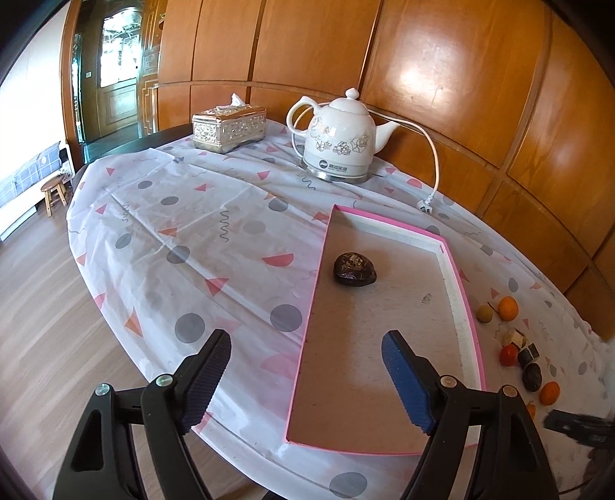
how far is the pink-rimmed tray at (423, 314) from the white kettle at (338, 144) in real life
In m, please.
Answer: Around 0.330 metres
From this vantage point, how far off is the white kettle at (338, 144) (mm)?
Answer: Around 397 millimetres
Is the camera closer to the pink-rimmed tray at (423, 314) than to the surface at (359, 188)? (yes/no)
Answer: Yes
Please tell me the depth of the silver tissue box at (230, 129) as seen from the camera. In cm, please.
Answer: Around 46.0 centimetres
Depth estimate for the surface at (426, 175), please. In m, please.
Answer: Around 0.475 metres
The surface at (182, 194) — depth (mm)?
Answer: Around 349 millimetres
